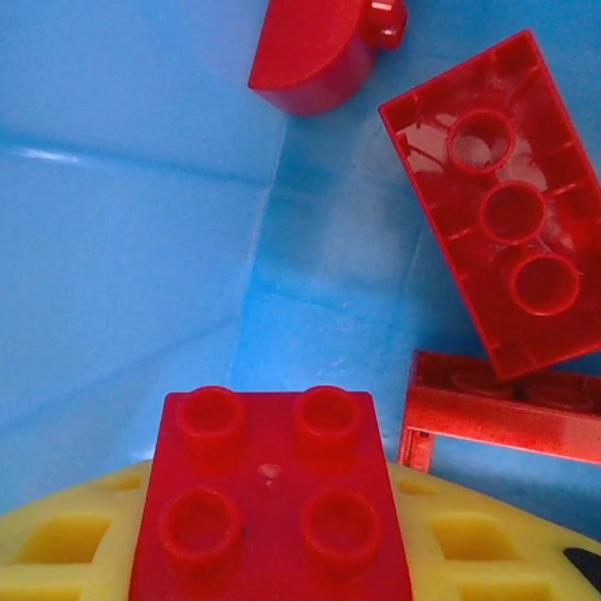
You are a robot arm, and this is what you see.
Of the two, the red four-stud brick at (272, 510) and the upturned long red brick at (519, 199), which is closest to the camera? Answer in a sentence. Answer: The red four-stud brick is the nearer one.
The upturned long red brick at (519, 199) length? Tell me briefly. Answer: Around 6.5cm long.
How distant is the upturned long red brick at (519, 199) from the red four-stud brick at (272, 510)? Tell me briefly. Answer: About 8.5cm, straight-line.
